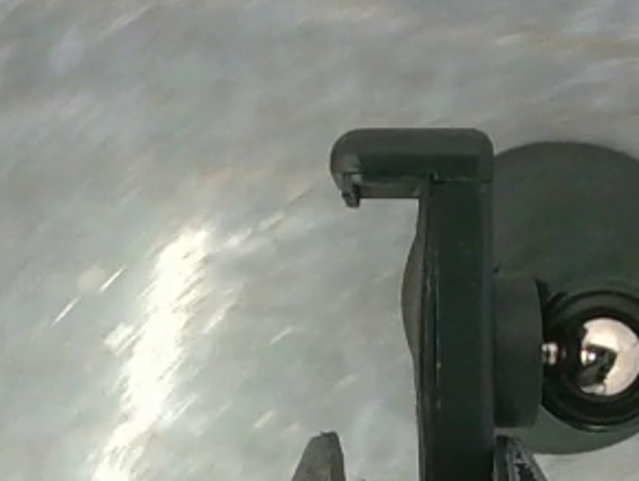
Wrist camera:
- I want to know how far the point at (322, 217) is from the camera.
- About 32.8 centimeters.
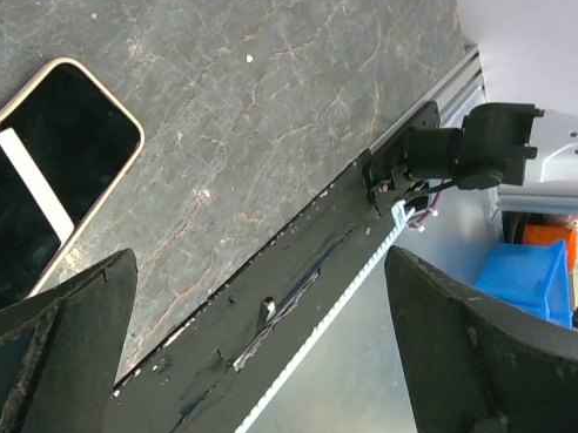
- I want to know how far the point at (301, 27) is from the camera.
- About 42.7 centimeters.
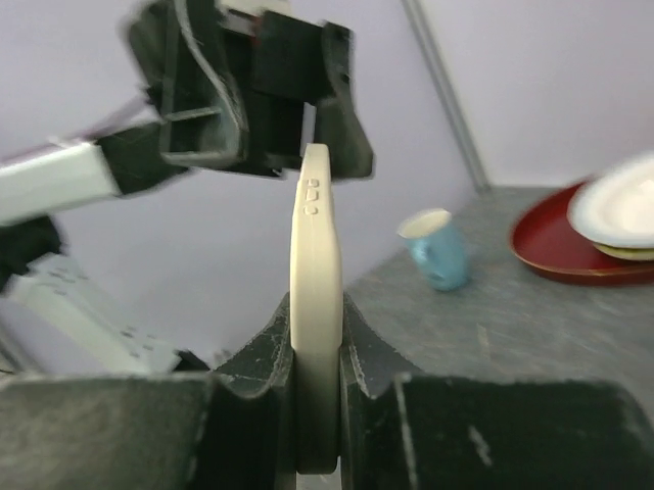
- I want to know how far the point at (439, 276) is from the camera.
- About 61.5 centimeters.
